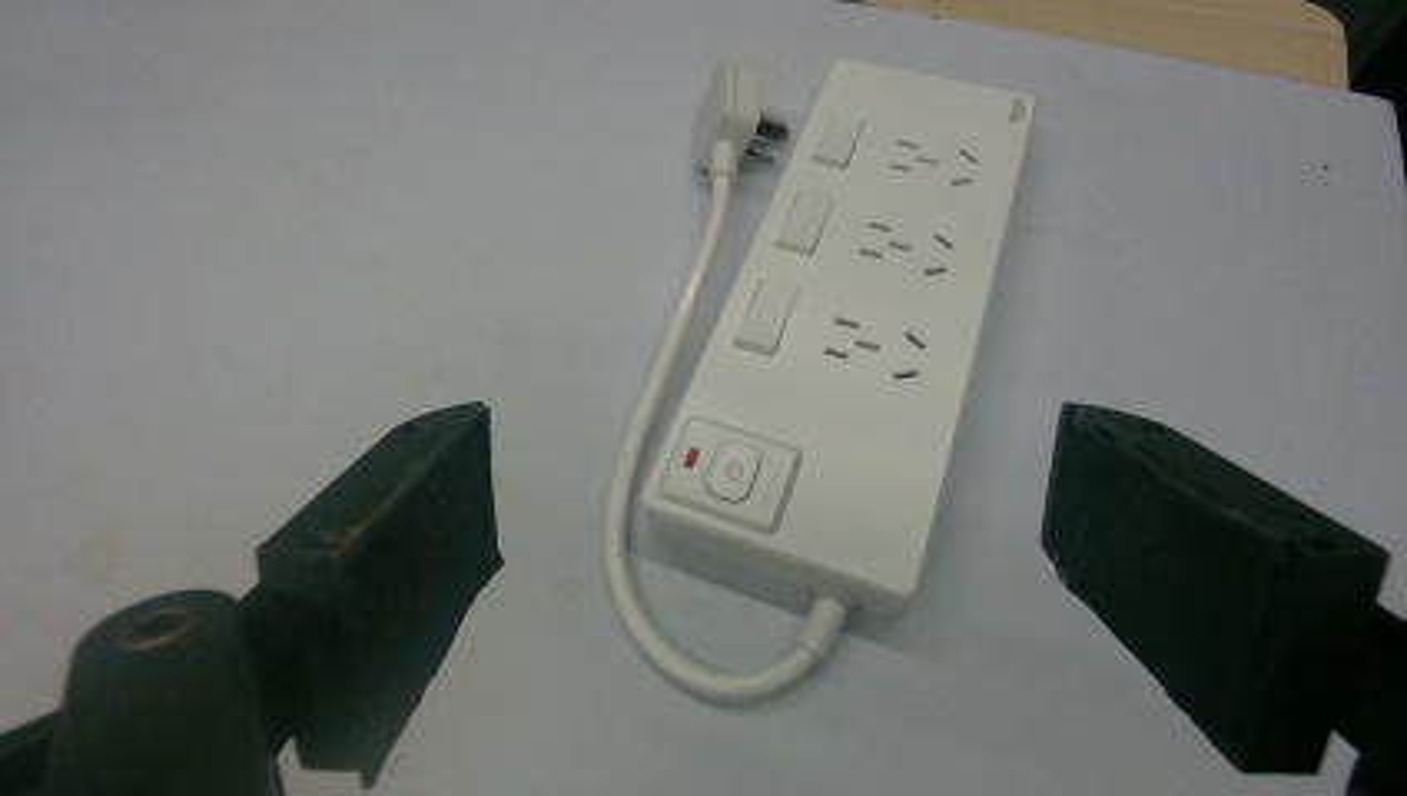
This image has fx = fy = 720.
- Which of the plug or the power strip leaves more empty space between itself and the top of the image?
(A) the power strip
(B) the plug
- A
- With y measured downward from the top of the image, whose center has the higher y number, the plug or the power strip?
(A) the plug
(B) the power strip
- B
